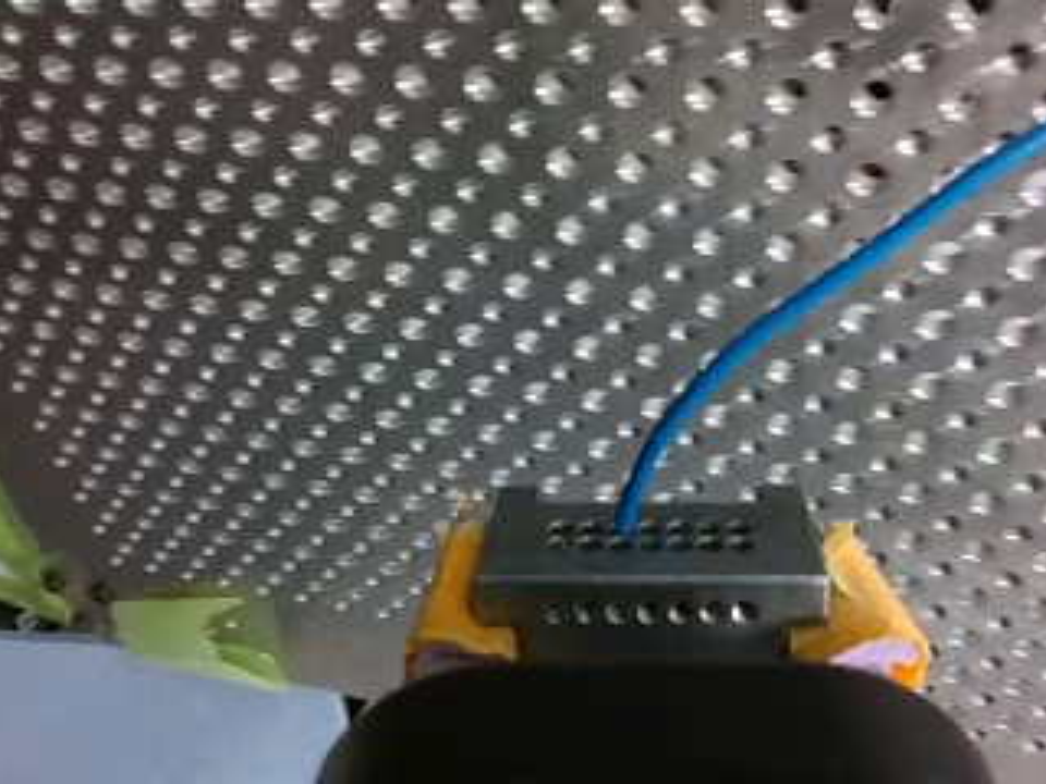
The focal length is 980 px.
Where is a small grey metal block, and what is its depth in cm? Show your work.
Pixel: (688, 592)
Endpoints: (478, 573), (825, 573)
Span in the image = 825 - 478 = 347 px
Real span ≈ 4.1 cm
Distance from the camera = focal length · real span / span in the image = 980 · 4.1 / 347 = 11.6 cm
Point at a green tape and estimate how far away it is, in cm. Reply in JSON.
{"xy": [207, 635], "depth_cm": 44.7}
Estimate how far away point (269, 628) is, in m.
0.457
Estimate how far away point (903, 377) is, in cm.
27.5
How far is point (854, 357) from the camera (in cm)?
27.5
